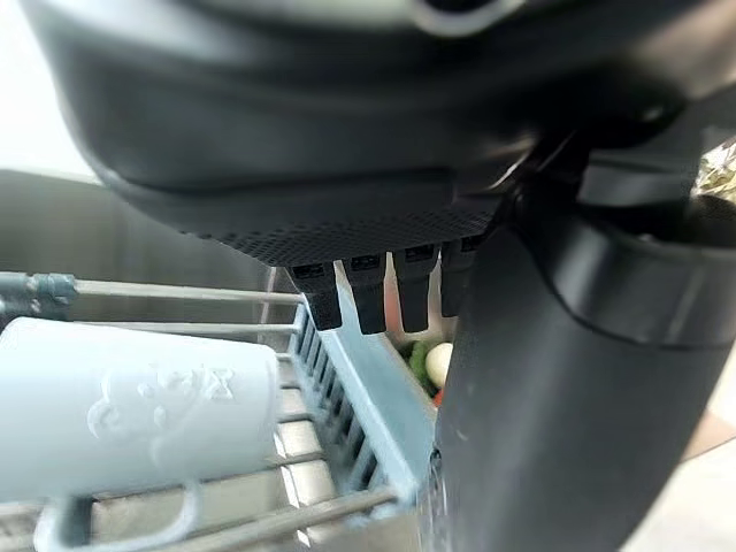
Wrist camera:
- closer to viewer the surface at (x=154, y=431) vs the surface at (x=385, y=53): The surface at (x=385, y=53)
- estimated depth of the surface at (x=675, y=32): 41 mm
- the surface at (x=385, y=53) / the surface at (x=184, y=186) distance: 37 mm
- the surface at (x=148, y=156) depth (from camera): 50 mm
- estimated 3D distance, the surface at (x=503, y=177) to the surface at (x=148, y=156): 56 mm
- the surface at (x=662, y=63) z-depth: 44 mm
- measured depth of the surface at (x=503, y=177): 61 mm
